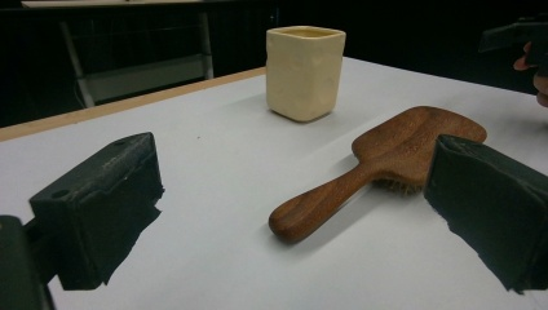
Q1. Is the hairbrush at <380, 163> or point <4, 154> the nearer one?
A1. hairbrush at <380, 163>

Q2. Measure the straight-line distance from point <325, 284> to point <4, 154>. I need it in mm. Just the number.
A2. 357

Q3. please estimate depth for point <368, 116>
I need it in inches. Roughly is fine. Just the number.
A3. 16

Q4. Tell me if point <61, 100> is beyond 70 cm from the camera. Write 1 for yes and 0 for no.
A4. 1

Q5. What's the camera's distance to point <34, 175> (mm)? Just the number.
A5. 272

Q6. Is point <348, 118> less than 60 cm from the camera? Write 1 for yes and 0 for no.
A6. 1

